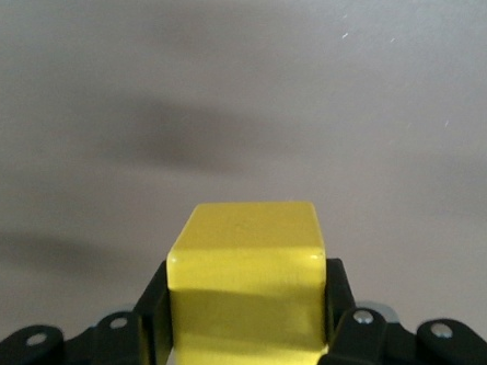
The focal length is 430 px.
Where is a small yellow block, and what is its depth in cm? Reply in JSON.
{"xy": [246, 262], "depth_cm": 12.7}
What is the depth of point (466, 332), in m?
0.11
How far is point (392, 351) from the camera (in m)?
0.11
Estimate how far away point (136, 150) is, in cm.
36.3
